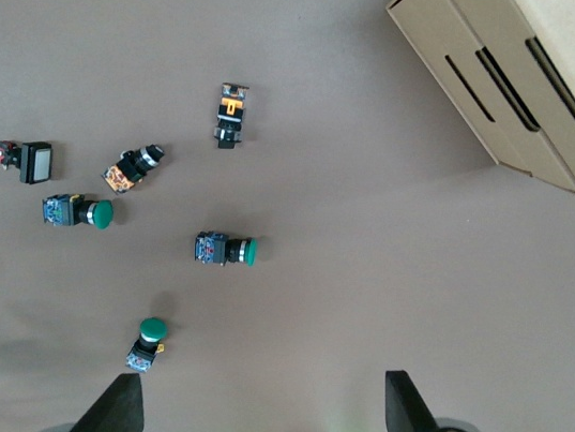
<question>Give me the range from the camera to the green-capped push buttons at (227, 250). [centimetres]</question>
<answer>55.1 centimeters</answer>
<question>Judging from the image, how far is the surface at (499, 214) from the green-capped push buttons at (227, 250), in centimetres?</question>
<answer>36.7 centimeters</answer>
<question>Can you tell how far the surface at (176, 85) is from the camera, in centimetres?</question>
<answer>51.1 centimeters</answer>
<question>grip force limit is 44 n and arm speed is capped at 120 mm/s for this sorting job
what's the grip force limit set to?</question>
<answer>44 n</answer>
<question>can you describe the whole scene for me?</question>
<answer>several small switch-like parts are scattered over a plain grey surface, mostly on the left side, and some of them have green round caps. a light tan box-like object with dark slots sits in the upper right corner. two dark gripper fingers poke in from the bottom edge.</answer>
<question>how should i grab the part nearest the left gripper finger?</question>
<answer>gently, by the sides of its body</answer>
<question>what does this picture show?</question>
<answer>a view from above of small push-button style components lying on a grey surface, with a gripper's dark fingers at the bottom and a tan slotted object in the corner.</answer>
